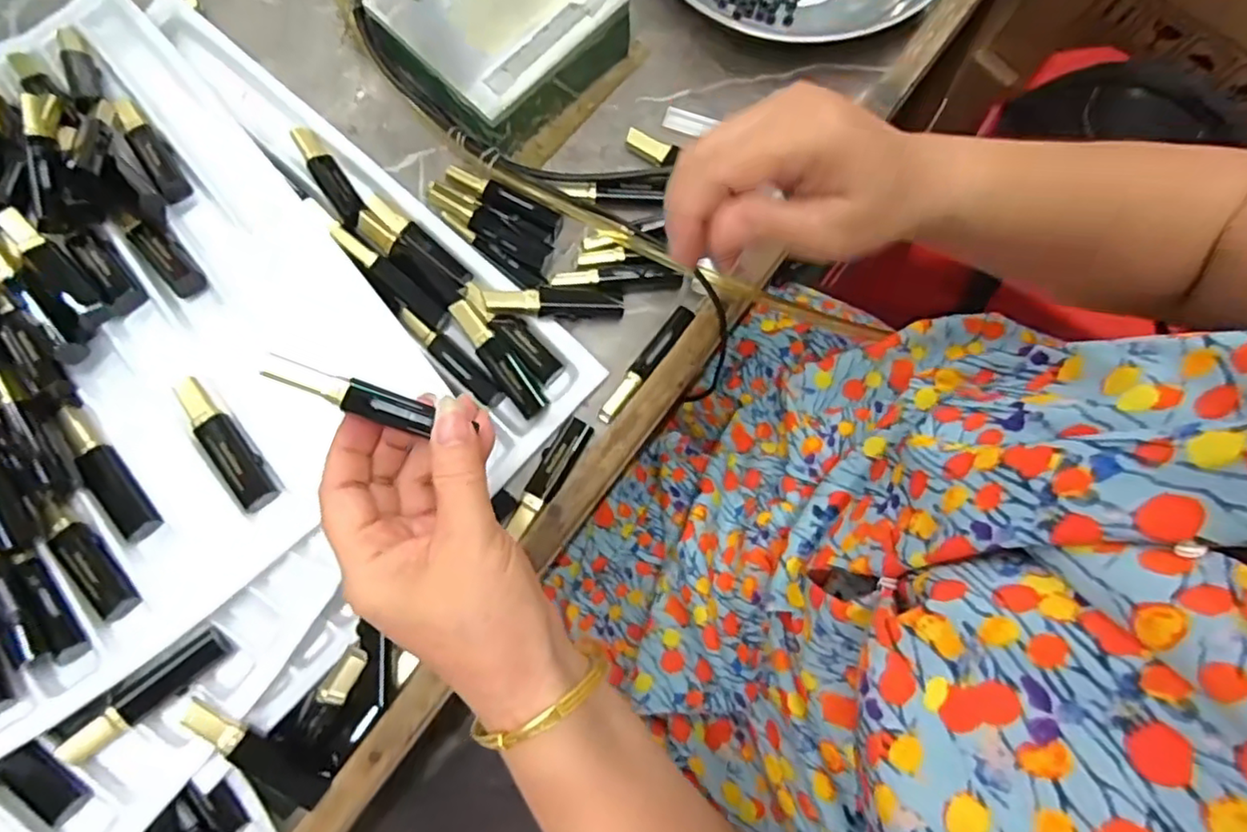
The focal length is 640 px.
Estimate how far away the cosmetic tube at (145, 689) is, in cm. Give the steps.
Endpoints: (59, 759), (226, 637)
True size ≈ 10.7 cm
Size in the image = √((226 - 59)² + (759 - 637)²) = 207 px
Depth = focal length · true size / size in the image = 640 · 10.7 / 207 = 33.1 cm
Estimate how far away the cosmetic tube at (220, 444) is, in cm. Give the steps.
Endpoints: (182, 378), (266, 504)
True size ≈ 8.0 cm
Size in the image = √((266 - 182)² + (504 - 378)²) = 151 px
Depth = focal length · true size / size in the image = 640 · 8.0 / 151 = 33.9 cm
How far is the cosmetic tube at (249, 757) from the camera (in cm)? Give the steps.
Endpoints: (186, 708), (319, 799)
True size ≈ 8.5 cm
Size in the image = √((319 - 186)² + (799 - 708)²) = 161 px
Depth = focal length · true size / size in the image = 640 · 8.5 / 161 = 33.8 cm
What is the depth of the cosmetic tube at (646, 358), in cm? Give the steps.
Endpoints: (689, 309), (600, 421)
True size ≈ 8.8 cm
Size in the image = √((689 - 600)² + (421 - 309)²) = 143 px
Depth = focal length · true size / size in the image = 640 · 8.8 / 143 = 39.4 cm
